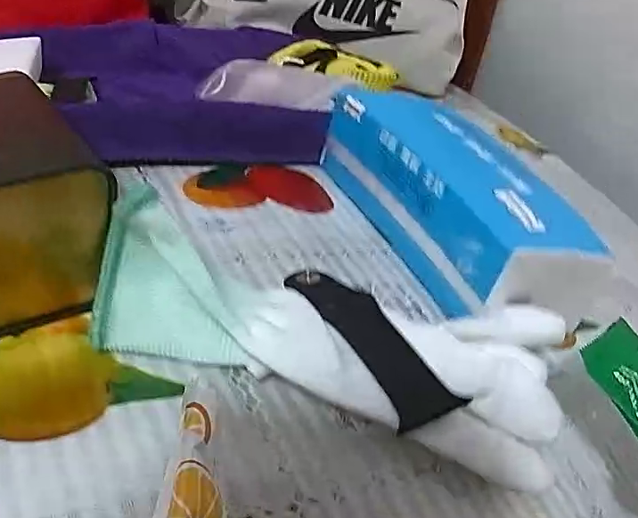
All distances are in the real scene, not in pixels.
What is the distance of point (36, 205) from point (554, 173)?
0.502m

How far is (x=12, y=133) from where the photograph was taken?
0.558 feet

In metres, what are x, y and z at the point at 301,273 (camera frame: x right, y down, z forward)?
(-0.007, 0.006, 0.234)

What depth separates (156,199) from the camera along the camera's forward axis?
0.166m

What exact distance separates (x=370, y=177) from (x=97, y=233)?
0.532ft

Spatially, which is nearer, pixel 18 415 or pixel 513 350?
pixel 18 415

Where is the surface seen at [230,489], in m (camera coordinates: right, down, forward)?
(-0.025, 0.067, 0.149)

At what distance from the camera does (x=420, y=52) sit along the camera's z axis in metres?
0.570

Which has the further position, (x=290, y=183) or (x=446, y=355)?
(x=290, y=183)

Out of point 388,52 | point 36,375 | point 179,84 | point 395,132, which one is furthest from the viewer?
point 388,52

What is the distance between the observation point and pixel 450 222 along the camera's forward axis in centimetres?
24.4

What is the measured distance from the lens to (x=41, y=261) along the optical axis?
17.0cm

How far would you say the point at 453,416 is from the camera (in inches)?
7.07

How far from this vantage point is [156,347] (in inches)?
7.30

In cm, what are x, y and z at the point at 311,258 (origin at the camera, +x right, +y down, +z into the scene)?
(-0.4, 0.0, 26.2)

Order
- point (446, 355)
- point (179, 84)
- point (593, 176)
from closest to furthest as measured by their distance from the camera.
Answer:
1. point (446, 355)
2. point (179, 84)
3. point (593, 176)

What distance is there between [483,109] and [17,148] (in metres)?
0.589

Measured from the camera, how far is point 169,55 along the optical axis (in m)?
0.426

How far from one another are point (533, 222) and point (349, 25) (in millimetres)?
363

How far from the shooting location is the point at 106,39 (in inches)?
16.26

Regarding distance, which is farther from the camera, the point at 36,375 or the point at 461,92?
the point at 461,92

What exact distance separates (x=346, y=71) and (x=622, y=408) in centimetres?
31.0

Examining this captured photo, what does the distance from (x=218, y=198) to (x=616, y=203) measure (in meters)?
0.593
